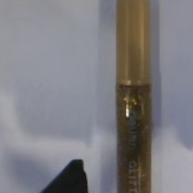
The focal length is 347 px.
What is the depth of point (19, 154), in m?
0.16
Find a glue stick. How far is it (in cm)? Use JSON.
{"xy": [133, 137], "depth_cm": 13.6}
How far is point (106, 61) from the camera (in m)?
0.14
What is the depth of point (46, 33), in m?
0.14
